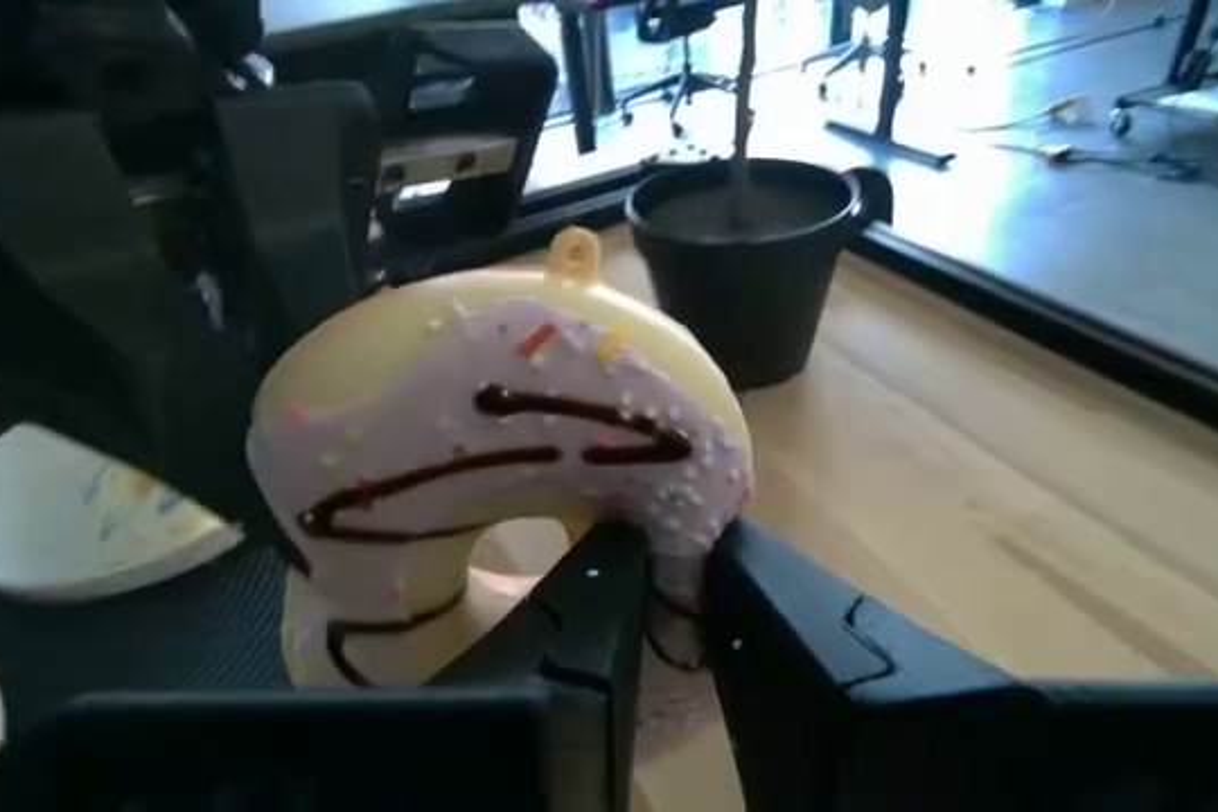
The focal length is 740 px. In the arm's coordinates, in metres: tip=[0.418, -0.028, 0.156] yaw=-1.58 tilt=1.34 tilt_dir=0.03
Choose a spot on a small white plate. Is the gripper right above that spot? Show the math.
Small white plate: pixel (59, 531)
Where the gripper would land: (679, 534)
Gap right in the image: about -0.316 m
Gap up in the image: about 0.191 m
Image right, in the arm's axes = (cos(yaw), sin(yaw)) = (cos(-1.58), sin(-1.58)) = (-0.009, -1.000)
Image up, in the arm's axes = (-sin(yaw), cos(yaw)) = (1.000, -0.009)
Move = gap right * image right + gap up * image up = -0.316 * (-0.009, -1.000) + 0.191 * (1.000, -0.009) = (0.194, 0.314) m
Target = tip + move = (0.418, -0.028) + (0.194, 0.314) = (0.612, 0.286) m
Length of the move = sqrt(0.194^2 + 0.314^2) = 0.369 m
Lined up (within 0.02 m)? 0.369 >= 0.02, so no
